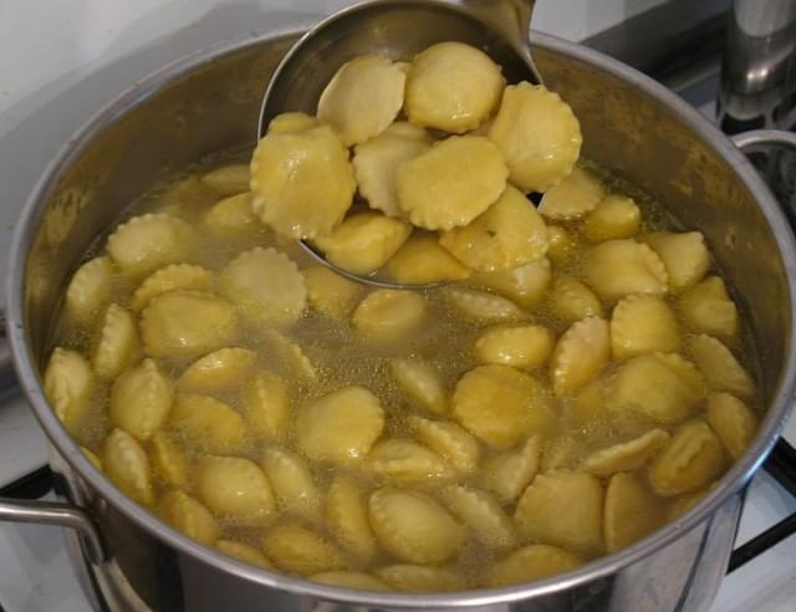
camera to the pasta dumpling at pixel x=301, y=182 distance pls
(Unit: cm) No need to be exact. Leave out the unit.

61

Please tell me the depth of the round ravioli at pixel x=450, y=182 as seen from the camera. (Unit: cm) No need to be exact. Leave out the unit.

60

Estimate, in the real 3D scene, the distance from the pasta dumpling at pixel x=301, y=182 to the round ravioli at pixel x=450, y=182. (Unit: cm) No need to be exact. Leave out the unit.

6

